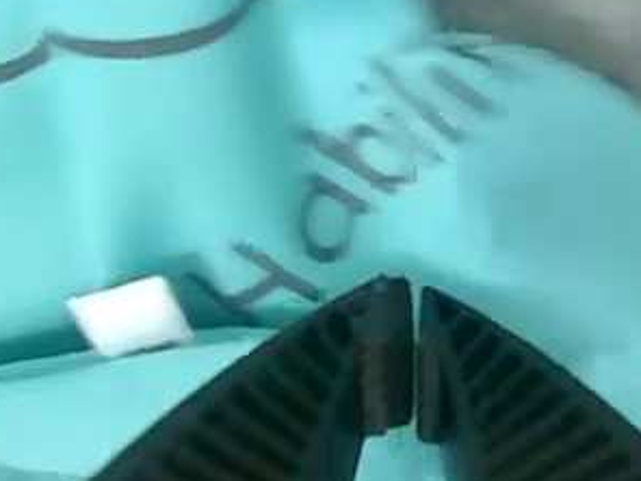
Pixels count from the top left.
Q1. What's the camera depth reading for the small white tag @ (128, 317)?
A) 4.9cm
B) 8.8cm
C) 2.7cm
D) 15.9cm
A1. D

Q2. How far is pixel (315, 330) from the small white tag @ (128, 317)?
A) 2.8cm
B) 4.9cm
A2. B

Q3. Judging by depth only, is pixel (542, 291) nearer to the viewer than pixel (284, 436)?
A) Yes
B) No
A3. B

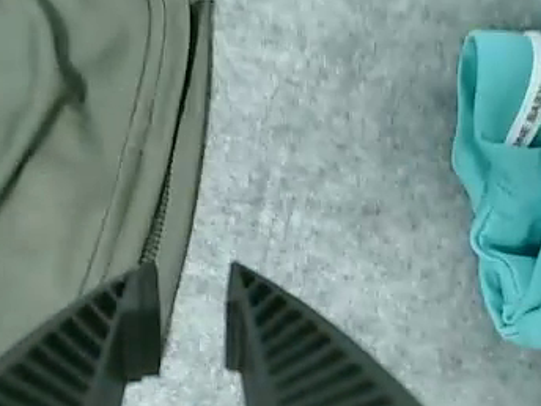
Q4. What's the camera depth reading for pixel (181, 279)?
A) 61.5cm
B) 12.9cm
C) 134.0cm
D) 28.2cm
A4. D

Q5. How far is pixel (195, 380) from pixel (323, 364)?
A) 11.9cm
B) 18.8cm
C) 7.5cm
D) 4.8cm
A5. B

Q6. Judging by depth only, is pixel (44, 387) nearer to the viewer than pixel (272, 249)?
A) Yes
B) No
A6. A

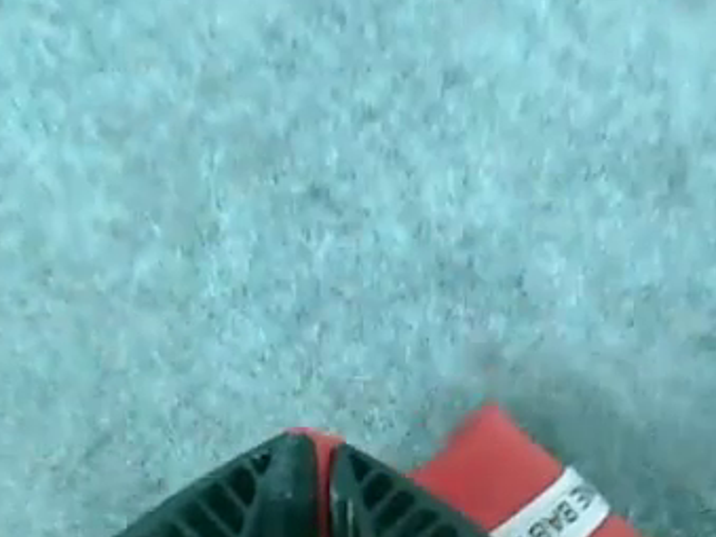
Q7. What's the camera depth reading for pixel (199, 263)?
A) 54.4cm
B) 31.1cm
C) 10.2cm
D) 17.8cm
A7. D

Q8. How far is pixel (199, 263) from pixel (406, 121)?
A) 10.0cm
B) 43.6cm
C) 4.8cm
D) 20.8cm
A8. C

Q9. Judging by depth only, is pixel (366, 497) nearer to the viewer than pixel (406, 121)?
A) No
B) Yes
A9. B

